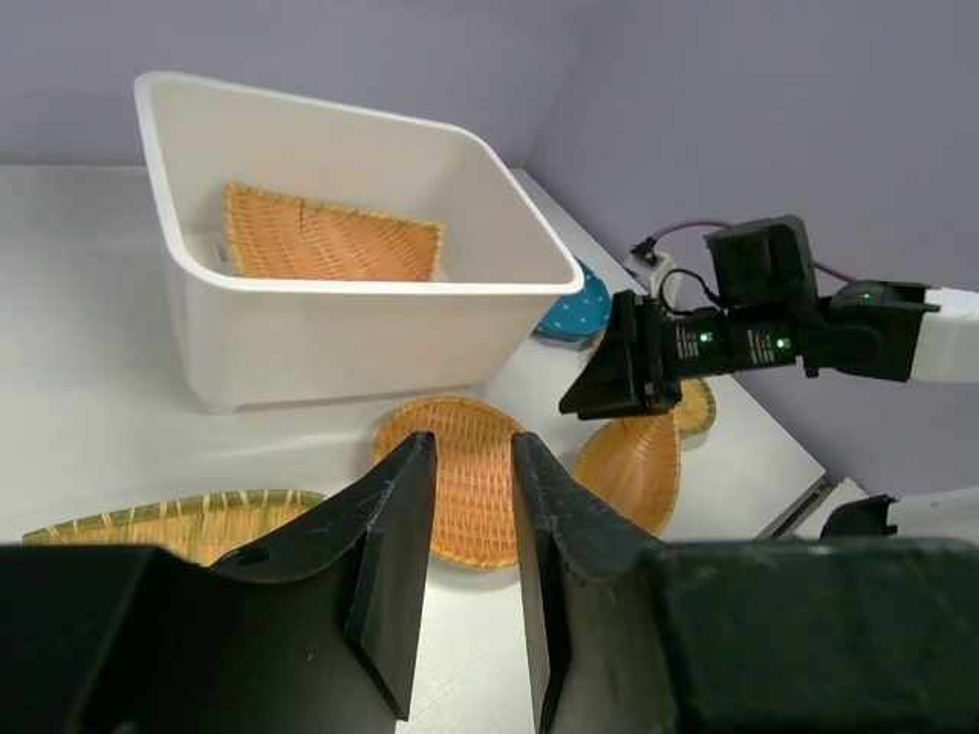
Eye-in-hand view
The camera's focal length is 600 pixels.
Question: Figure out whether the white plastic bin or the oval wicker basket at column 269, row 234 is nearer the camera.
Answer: The white plastic bin is in front.

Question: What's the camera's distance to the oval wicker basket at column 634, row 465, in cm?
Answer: That's 64.2 cm.

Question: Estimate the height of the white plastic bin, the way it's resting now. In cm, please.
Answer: I'd say 16.7 cm.

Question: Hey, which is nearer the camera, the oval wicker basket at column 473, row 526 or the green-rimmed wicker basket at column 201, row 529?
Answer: Closer: the green-rimmed wicker basket

